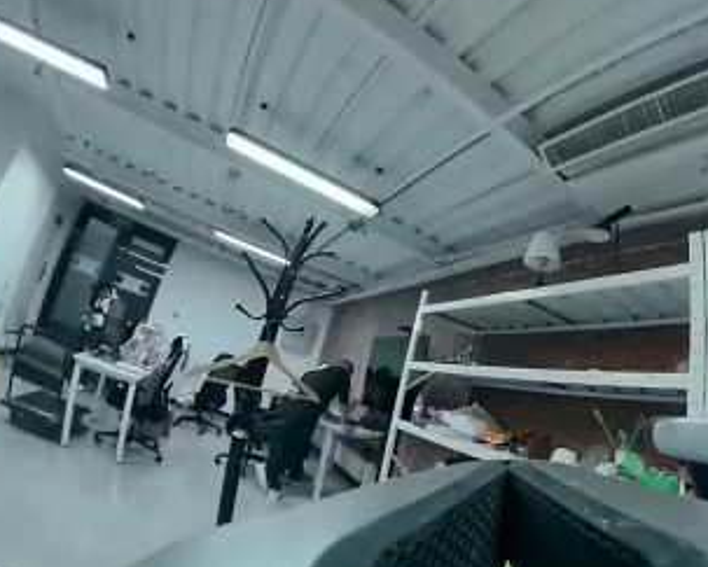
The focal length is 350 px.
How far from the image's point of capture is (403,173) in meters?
2.902

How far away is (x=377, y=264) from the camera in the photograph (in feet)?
17.348

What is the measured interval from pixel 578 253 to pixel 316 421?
8.762 ft

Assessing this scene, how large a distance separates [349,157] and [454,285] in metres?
1.648

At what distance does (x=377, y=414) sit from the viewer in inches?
137.42

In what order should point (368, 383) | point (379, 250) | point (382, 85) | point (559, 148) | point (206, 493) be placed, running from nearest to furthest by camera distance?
point (559, 148) → point (382, 85) → point (206, 493) → point (368, 383) → point (379, 250)

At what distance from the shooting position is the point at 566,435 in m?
1.756

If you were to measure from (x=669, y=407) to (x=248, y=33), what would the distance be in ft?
10.660

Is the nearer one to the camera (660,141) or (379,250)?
(660,141)

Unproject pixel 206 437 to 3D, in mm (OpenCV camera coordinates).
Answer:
(-2029, 1957, 4664)

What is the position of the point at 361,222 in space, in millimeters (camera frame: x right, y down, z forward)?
(52, -541, 3230)

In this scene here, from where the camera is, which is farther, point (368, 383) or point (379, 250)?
point (379, 250)

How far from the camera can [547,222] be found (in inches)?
106.38

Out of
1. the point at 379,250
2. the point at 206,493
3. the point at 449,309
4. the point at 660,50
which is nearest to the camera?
the point at 660,50

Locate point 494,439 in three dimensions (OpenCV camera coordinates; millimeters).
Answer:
(743, 907, 1786)

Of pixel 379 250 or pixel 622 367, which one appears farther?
pixel 379 250

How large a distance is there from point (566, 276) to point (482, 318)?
2.296ft

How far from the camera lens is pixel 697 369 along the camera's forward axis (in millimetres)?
745

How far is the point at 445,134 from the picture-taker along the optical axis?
7.380 ft

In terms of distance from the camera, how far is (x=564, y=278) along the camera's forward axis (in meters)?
2.197

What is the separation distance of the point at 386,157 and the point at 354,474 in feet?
11.439

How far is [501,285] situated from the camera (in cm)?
291.5

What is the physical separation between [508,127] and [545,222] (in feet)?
4.340
